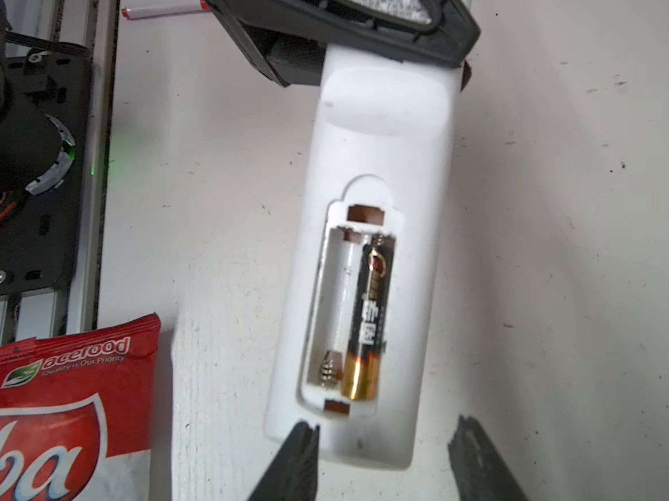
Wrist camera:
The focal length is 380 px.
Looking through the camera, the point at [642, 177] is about 0.32 m away.
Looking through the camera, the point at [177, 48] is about 0.37 m away.
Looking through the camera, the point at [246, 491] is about 0.26 m away.
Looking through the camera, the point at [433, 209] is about 0.12 m away.
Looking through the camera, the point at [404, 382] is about 0.12 m away.
